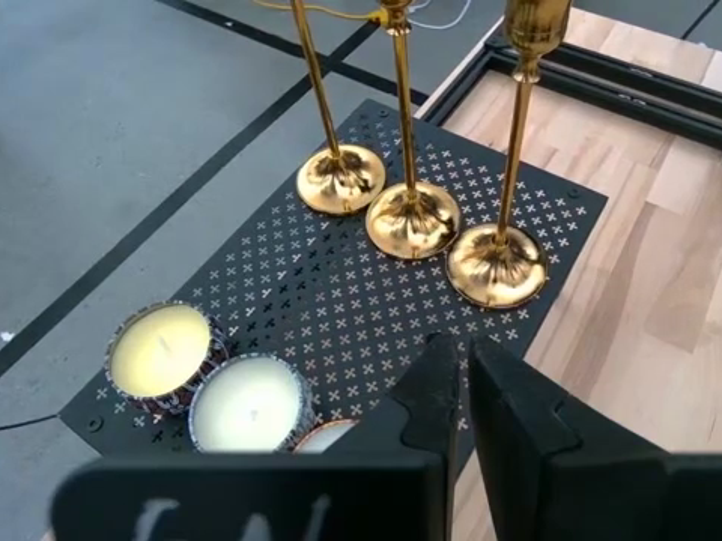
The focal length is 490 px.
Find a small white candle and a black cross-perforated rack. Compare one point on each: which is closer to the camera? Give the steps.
Small white candle: pixel (251, 414), depth ~ 24.8 cm
Black cross-perforated rack: pixel (315, 301), depth ~ 32.1 cm
Comparison: 24.8 < 32.1
Closer: small white candle
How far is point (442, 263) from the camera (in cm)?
33.3
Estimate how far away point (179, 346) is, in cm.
26.8
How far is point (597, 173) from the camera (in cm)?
55.3
